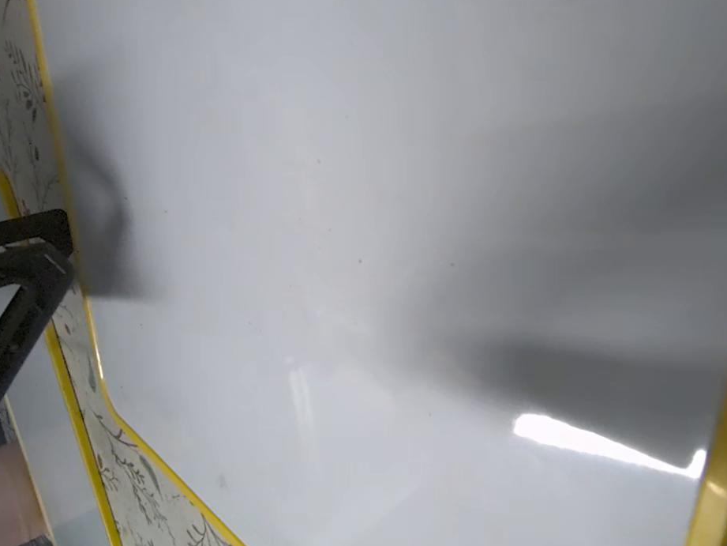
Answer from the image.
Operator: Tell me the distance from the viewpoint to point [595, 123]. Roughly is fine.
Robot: approx. 3 inches
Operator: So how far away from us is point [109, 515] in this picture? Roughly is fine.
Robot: approx. 16 inches
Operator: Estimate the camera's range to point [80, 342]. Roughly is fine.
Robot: approx. 14 inches
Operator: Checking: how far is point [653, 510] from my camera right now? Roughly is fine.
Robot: approx. 3 inches
